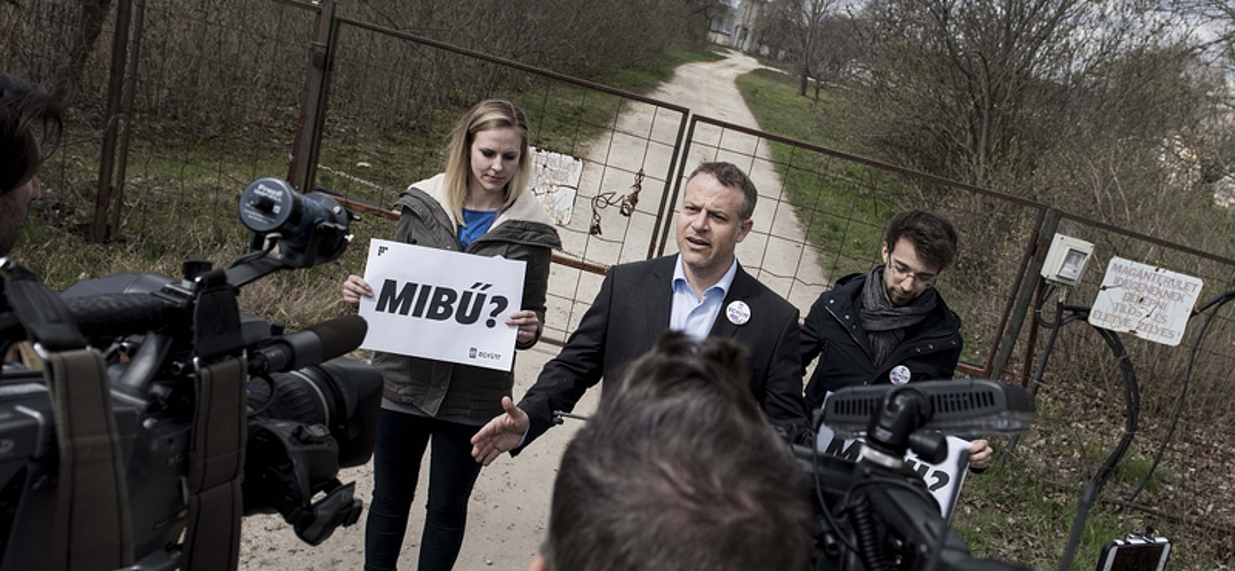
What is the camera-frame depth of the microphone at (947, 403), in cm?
117.6
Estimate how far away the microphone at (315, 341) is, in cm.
161.4
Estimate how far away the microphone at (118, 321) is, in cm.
134.2
